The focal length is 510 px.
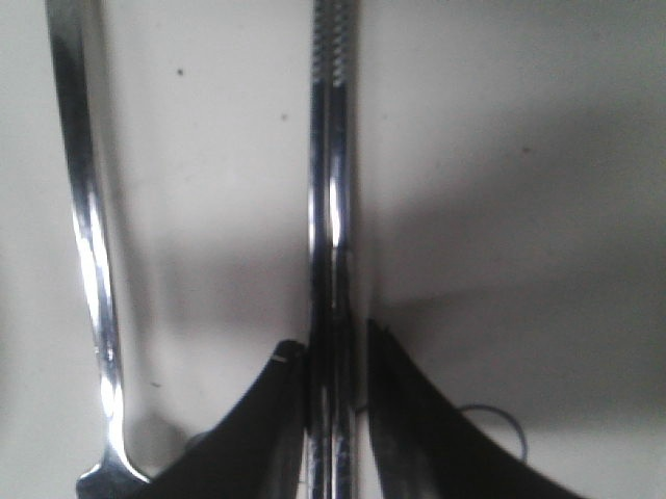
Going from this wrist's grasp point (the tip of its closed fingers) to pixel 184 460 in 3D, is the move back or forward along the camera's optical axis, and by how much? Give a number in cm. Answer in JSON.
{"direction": "back", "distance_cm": 4.6}

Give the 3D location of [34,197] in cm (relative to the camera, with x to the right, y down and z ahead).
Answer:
(-7.2, -1.0, 12.5)

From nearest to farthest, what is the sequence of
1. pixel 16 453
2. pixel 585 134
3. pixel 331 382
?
pixel 585 134
pixel 331 382
pixel 16 453

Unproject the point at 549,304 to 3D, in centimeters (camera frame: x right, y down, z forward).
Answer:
(5.0, 1.5, 11.7)

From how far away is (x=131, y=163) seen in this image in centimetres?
12.0

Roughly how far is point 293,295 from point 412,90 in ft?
0.178

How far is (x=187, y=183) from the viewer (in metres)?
0.120

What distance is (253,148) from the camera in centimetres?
11.5

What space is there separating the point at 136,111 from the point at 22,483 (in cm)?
11.7

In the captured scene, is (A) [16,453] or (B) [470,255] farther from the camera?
(A) [16,453]

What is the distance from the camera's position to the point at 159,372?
0.443ft

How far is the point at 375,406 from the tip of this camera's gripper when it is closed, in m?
0.016

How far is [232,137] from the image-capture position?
11.5 centimetres

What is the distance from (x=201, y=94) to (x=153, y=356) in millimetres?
68

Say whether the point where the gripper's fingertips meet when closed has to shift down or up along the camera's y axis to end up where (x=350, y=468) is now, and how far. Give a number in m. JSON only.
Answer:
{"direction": "down", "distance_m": 0.027}

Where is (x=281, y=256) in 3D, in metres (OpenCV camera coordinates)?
(-0.012, 0.004, 0.122)

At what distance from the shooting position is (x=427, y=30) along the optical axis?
0.104 m

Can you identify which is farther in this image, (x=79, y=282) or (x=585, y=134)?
(x=79, y=282)

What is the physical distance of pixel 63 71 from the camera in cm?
11.4

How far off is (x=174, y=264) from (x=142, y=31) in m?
0.053

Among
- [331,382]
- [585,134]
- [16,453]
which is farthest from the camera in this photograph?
[16,453]

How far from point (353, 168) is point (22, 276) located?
89mm

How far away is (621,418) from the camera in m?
0.122

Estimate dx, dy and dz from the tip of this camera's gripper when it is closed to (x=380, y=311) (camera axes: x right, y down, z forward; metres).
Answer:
(0.009, -0.014, 0.006)

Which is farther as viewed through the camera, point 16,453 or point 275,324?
point 16,453

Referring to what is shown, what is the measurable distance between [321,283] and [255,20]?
0.194ft

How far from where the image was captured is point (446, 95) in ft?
0.352
